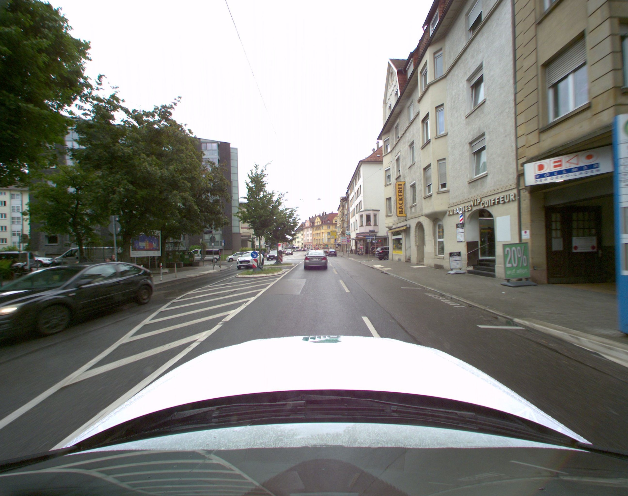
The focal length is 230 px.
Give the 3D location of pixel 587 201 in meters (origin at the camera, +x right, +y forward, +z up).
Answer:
(9.62, 8.39, 1.60)

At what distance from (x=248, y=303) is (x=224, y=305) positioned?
0.69m

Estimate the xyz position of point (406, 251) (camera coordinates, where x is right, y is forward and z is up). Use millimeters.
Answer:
(7860, 20888, -480)

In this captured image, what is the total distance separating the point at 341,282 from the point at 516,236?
7.03 m

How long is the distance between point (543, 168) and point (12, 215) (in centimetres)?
9830

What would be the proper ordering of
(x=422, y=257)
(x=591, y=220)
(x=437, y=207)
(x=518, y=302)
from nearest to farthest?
(x=518, y=302) → (x=591, y=220) → (x=437, y=207) → (x=422, y=257)

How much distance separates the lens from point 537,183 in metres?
6.99

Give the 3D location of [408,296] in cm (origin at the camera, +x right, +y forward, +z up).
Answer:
(284, 741, -155)

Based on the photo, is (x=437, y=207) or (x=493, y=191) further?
(x=437, y=207)

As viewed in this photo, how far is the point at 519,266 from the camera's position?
8424mm

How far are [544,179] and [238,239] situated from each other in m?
45.5

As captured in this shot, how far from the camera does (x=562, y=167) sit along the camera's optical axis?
6.63m

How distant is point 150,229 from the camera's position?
622 inches

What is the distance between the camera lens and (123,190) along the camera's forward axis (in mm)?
12313

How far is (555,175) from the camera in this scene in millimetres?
6740

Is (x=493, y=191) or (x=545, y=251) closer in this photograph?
(x=545, y=251)

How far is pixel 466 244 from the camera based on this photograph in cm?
1206

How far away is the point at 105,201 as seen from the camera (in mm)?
12864

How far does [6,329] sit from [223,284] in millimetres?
6544

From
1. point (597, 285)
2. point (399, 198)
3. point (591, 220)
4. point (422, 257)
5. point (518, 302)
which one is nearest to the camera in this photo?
point (518, 302)

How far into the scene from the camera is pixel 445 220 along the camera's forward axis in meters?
14.0

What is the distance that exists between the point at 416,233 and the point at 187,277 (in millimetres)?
16931
